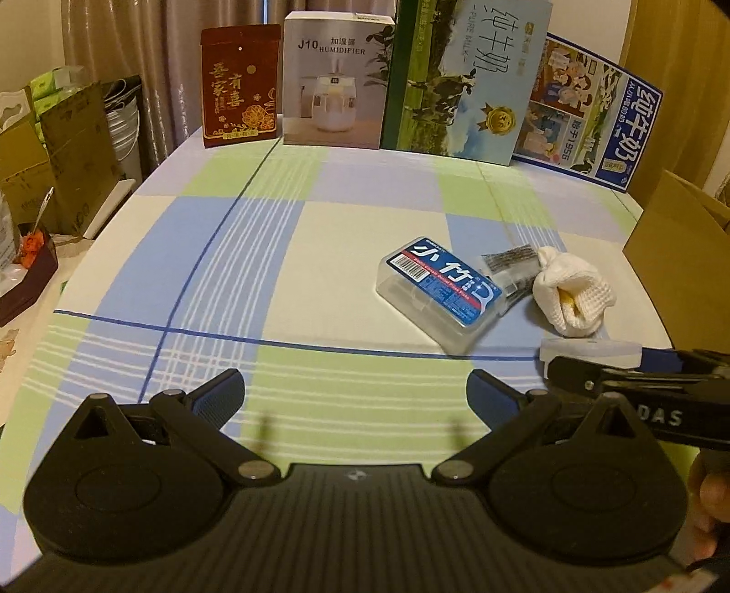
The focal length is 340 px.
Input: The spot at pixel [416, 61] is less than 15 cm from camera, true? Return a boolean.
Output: false
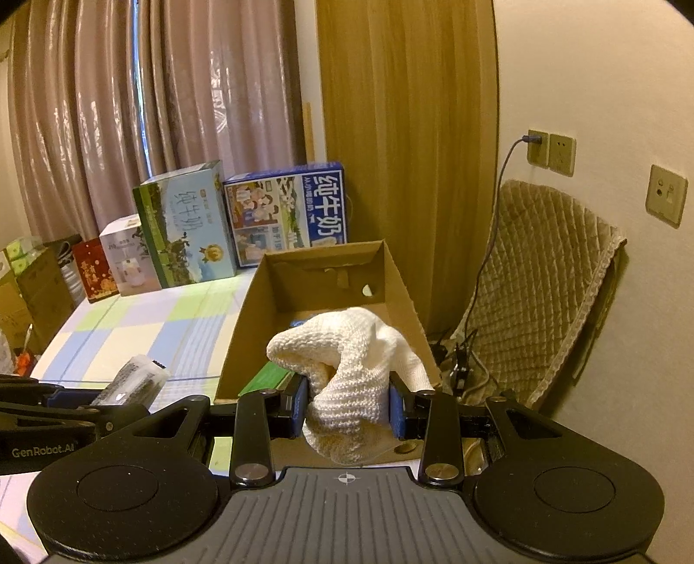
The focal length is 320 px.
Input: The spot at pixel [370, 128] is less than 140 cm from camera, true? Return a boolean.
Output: true
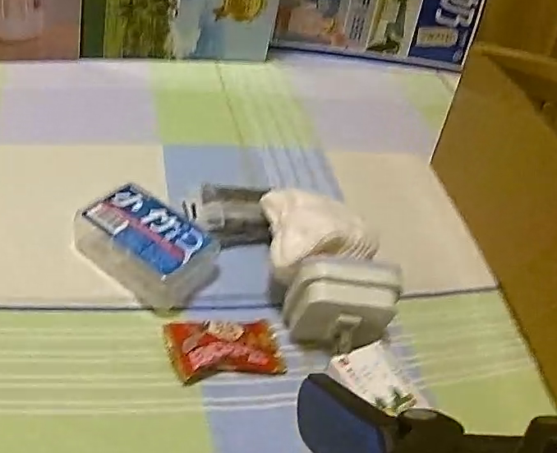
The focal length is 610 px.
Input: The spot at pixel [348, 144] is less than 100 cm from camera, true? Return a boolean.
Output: true
